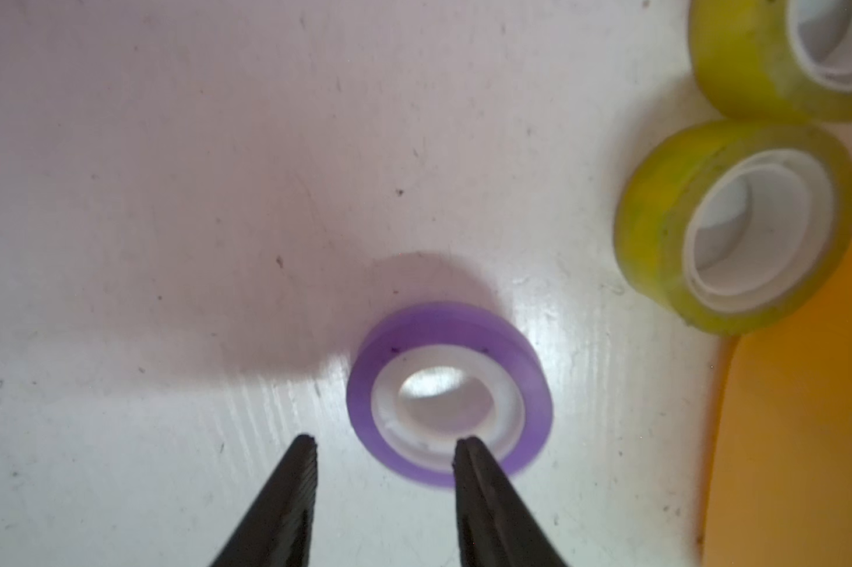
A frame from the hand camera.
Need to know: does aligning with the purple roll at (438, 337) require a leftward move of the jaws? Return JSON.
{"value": false}

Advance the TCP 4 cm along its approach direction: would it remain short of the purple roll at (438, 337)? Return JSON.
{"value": false}

